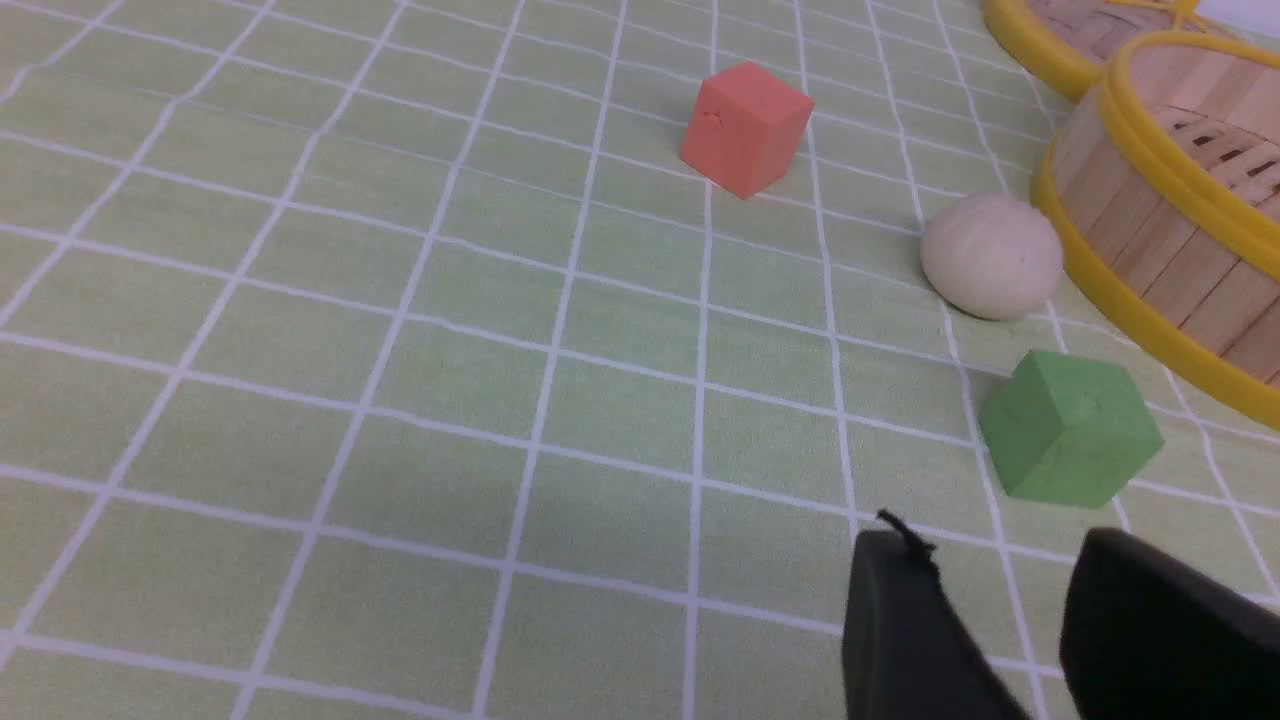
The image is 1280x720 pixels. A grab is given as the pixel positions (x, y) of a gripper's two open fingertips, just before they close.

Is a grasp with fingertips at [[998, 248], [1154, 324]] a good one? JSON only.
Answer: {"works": false, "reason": "slips"}

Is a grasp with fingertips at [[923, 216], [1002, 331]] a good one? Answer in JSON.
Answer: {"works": true}

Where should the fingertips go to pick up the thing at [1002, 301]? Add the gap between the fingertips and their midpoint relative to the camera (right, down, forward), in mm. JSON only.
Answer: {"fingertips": [[889, 216], [1067, 340]], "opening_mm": 84, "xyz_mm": [130, -38, 355]}

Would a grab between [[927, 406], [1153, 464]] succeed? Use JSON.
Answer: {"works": true}

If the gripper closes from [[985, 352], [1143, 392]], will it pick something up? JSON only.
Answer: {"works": false, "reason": "misses"}

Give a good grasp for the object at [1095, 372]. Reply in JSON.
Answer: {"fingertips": [[963, 430], [1138, 477]]}

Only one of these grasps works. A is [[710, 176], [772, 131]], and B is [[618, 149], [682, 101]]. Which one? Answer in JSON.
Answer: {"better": "A", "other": "slips"}

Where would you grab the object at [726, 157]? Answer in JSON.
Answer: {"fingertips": [[685, 114], [793, 186]]}

